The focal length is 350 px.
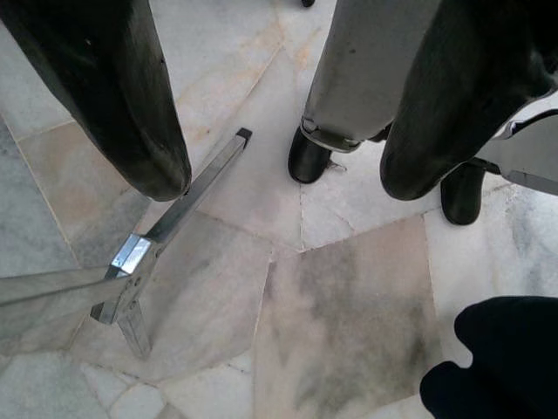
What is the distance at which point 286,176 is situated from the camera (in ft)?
2.04

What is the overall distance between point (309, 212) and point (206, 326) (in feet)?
0.88

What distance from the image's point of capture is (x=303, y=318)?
24.35 inches

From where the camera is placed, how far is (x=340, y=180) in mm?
628

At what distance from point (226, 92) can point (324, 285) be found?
384 millimetres

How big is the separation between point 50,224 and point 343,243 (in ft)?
1.68

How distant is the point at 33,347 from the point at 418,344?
0.67 metres

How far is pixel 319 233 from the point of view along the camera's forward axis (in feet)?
2.04

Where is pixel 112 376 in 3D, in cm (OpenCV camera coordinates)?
(-28.3, 27.9, 60.0)

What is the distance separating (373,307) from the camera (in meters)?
0.62

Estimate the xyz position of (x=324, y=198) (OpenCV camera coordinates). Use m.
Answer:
(0.085, -0.028, 0.625)

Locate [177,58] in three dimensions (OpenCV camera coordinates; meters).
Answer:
(-0.176, -0.275, 0.618)

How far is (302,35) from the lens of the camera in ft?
2.07

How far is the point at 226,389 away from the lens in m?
0.61

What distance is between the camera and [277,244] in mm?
619

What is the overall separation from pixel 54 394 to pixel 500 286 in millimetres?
808

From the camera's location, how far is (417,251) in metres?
0.63

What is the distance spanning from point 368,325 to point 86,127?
2.064 ft
